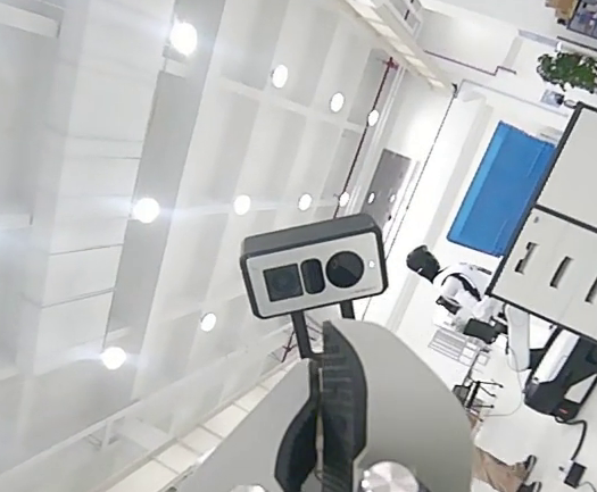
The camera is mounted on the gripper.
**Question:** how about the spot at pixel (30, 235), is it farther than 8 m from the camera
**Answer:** no

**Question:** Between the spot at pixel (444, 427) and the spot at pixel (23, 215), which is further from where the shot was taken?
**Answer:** the spot at pixel (23, 215)

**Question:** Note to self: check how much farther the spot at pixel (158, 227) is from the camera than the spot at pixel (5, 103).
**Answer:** ~1.59 m

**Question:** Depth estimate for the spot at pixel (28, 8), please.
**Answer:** ~3.58 m

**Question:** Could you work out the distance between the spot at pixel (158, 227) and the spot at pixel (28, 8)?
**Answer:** ~2.14 m

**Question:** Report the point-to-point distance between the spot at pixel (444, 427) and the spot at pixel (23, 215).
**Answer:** ~4.38 m

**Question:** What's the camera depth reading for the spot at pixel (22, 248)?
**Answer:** ~4.06 m

